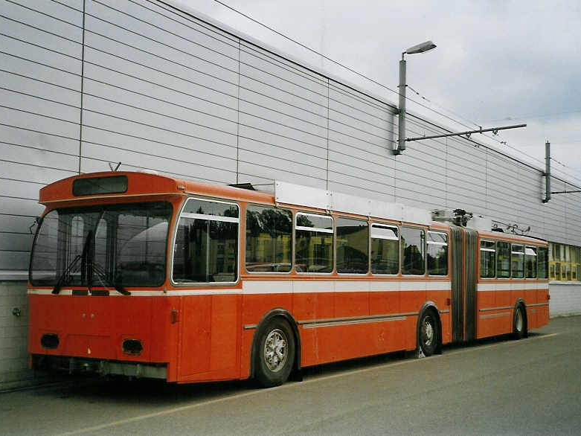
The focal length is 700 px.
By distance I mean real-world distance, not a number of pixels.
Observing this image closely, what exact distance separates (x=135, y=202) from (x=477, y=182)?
2075 centimetres

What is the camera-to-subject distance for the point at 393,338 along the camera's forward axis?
1344 centimetres

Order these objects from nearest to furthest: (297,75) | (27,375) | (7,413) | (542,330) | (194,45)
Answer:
1. (7,413)
2. (27,375)
3. (194,45)
4. (297,75)
5. (542,330)

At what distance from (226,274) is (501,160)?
22.9 meters

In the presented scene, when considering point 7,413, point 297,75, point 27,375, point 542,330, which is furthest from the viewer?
point 542,330

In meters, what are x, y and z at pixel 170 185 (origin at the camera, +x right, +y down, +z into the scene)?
(-1.46, -0.40, 8.58)

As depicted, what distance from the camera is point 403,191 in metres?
22.0

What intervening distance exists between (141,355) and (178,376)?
19.9 inches

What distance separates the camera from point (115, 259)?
8.81 m

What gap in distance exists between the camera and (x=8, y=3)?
401 inches

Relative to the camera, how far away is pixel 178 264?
337 inches

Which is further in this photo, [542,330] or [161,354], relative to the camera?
[542,330]

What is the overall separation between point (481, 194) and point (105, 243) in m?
21.3

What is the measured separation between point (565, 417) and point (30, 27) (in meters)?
9.03

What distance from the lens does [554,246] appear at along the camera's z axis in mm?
35149

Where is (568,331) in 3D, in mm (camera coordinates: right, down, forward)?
(8943, 3646, 22589)

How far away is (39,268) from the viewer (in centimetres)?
942

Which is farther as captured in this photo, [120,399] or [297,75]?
[297,75]

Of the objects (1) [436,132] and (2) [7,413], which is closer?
(2) [7,413]

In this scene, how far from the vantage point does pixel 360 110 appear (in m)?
19.9

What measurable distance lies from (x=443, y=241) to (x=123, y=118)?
24.6 feet

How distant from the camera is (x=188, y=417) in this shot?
7840 mm

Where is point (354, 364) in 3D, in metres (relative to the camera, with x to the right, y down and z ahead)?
(1.21, 2.77, 13.26)
